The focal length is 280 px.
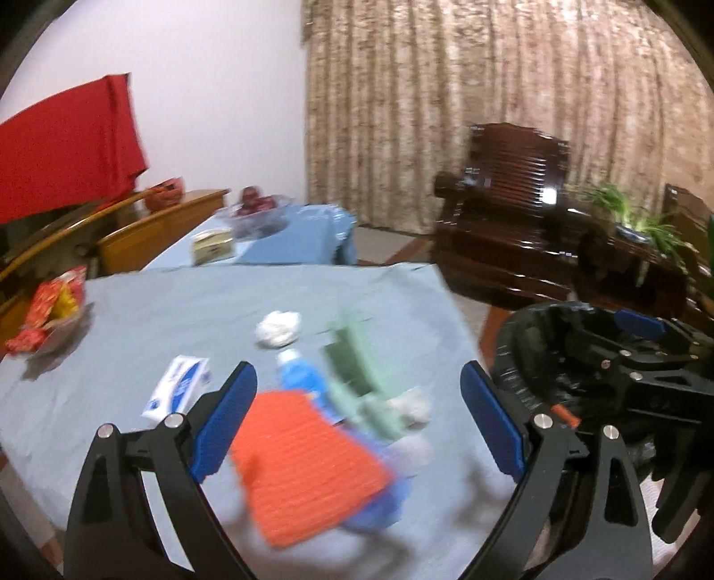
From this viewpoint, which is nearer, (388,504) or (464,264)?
(388,504)

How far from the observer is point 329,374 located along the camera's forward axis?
0.331 meters

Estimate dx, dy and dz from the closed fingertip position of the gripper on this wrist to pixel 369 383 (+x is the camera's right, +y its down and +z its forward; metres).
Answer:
(0.010, 0.059, 0.147)

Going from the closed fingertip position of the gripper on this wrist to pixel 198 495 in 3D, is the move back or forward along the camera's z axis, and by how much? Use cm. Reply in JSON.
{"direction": "back", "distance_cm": 8.9}

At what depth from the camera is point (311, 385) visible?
0.288m

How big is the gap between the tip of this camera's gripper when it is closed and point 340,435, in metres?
0.114

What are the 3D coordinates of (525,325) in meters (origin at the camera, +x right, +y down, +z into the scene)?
(0.264, 0.051, 0.381)

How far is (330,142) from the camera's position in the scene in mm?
2250

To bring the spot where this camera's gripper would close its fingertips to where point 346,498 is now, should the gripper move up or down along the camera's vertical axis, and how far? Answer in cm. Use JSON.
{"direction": "down", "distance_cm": 11.2}

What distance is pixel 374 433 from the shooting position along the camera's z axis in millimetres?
226

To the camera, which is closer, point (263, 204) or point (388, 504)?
point (388, 504)

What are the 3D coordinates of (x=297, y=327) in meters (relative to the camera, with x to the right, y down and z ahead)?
(-0.096, 0.053, 0.414)

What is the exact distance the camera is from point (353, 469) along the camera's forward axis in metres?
0.176

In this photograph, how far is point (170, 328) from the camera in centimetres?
40.8

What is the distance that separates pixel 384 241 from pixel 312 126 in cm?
136.4

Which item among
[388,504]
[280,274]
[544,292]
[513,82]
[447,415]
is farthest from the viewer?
[513,82]

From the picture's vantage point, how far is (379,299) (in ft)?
1.558

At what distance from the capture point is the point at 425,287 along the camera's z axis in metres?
0.485

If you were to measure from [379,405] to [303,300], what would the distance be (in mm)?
288

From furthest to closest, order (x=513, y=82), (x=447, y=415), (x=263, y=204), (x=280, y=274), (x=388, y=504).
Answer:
(x=513, y=82), (x=263, y=204), (x=280, y=274), (x=447, y=415), (x=388, y=504)

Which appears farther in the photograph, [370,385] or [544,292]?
[544,292]

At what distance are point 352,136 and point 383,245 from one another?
103.7 centimetres

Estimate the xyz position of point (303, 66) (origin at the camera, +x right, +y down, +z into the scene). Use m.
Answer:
(-0.543, -2.172, 1.926)

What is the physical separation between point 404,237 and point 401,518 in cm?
217.1

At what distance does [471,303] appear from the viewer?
135.6 cm

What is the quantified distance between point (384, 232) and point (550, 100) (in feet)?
5.863

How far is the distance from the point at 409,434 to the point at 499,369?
0.134m
